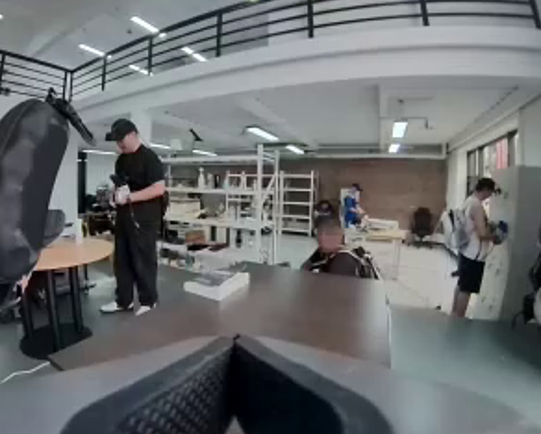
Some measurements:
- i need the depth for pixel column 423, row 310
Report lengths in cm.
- I'd estimate 333.7 centimetres.
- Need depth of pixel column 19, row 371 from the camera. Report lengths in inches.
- 51.3 inches, roughly.
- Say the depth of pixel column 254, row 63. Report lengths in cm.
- Maybe 302.1 centimetres.
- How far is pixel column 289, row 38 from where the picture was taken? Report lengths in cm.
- 315.1 centimetres from the camera.
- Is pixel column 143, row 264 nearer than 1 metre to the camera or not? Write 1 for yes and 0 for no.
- 0
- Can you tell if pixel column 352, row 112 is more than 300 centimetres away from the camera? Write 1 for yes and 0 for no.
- 1
